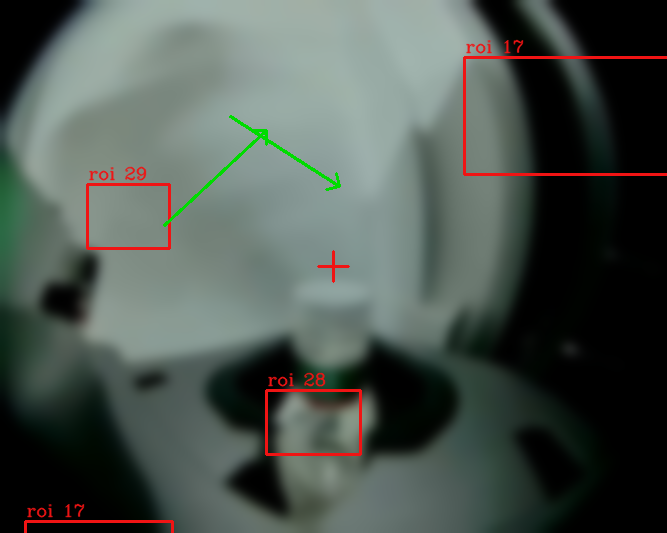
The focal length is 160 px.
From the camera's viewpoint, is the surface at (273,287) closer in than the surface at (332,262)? yep
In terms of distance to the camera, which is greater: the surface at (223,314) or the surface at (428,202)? the surface at (428,202)
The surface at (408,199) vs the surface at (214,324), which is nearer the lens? the surface at (214,324)
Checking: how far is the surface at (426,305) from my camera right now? 41.3 centimetres
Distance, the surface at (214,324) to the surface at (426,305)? 54.4 centimetres
